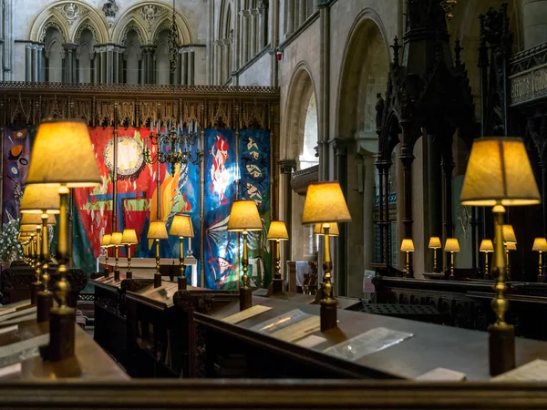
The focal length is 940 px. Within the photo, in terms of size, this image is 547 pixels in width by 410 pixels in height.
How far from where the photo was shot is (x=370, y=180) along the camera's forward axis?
19031 millimetres

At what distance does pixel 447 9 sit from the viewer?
11633 mm

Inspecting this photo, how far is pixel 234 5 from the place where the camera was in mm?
29078

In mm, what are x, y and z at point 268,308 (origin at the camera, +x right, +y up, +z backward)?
(-37, -765, -6961)

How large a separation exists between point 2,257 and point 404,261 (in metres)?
6.91

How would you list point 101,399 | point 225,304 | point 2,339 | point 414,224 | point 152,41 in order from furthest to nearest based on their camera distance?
point 152,41 > point 414,224 > point 225,304 > point 2,339 > point 101,399

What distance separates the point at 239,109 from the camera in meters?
22.7

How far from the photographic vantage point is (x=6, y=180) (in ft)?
71.4

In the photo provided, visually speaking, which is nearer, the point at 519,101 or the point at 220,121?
the point at 519,101

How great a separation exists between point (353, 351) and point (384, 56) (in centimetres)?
1418

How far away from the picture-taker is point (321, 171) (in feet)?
64.3

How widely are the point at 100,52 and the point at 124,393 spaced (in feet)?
105

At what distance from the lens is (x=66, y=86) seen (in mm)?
22359

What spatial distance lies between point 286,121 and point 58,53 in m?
14.1

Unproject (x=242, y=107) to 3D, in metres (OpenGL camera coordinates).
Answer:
(-0.74, 2.35, -22.81)

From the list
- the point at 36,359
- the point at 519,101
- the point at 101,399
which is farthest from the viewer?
the point at 519,101

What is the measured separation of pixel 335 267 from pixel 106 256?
4.48m

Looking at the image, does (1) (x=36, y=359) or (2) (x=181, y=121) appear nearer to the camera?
(1) (x=36, y=359)

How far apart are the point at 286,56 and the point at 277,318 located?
17.4 metres

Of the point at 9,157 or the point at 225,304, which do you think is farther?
the point at 9,157

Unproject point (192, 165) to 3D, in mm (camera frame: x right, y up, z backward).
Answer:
(-1935, 951, -22594)

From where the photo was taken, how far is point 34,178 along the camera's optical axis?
3.53 m

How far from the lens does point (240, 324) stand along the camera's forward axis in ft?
21.0
